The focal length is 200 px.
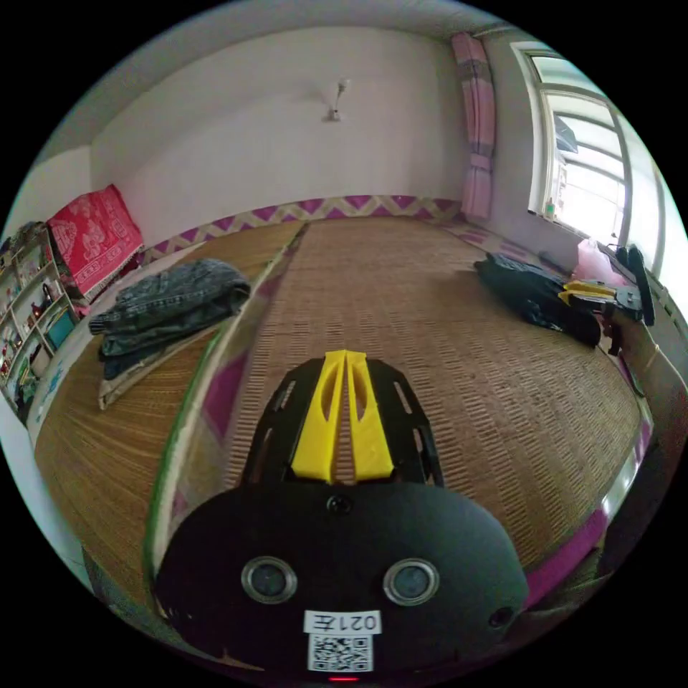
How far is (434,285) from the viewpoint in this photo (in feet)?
1.611

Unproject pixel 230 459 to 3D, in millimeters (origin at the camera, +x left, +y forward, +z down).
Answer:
(143, 203, 133)

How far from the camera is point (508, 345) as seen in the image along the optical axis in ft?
1.032

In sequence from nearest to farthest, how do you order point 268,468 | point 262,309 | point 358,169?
point 268,468 < point 262,309 < point 358,169

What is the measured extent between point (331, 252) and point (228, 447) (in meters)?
0.714

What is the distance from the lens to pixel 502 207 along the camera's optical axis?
965 millimetres

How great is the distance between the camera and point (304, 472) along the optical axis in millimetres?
61

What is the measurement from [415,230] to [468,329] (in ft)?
3.102

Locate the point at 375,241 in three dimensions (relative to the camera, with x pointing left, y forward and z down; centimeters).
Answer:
(-12.9, 82.5, -48.9)

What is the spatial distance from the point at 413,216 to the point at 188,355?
1796 millimetres

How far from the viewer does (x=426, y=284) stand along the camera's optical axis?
0.494 meters

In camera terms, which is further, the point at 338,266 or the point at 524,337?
the point at 338,266

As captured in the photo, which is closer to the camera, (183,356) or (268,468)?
(268,468)

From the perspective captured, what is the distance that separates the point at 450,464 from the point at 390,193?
1.786 meters

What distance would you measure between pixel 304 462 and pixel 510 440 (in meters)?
0.269

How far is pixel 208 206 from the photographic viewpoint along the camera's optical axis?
118.3cm

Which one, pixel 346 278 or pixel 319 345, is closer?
pixel 319 345

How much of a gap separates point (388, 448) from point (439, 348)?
0.945 feet

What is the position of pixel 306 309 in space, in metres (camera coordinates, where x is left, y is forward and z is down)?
(0.088, 0.430, -0.089)

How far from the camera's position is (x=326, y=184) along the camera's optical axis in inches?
48.68

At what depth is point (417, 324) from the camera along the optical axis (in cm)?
36.7

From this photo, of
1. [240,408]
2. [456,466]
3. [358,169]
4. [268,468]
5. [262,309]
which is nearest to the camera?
[268,468]

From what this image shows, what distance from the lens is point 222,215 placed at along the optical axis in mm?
1268
